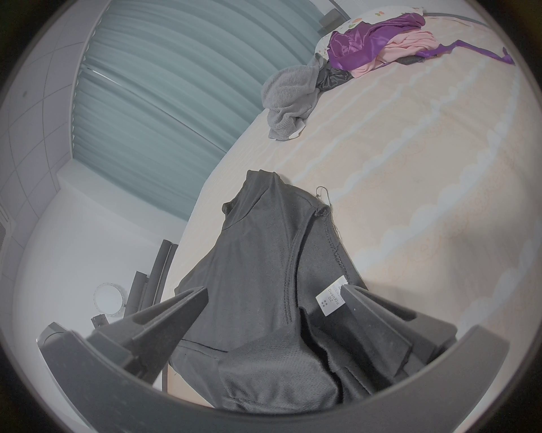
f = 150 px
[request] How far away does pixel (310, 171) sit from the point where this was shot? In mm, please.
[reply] 205 mm
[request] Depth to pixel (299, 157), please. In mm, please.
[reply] 245 mm
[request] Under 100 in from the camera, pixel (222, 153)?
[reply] Yes
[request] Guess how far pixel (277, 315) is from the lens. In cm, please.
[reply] 13.2 cm
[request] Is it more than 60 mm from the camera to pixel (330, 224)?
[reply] Yes
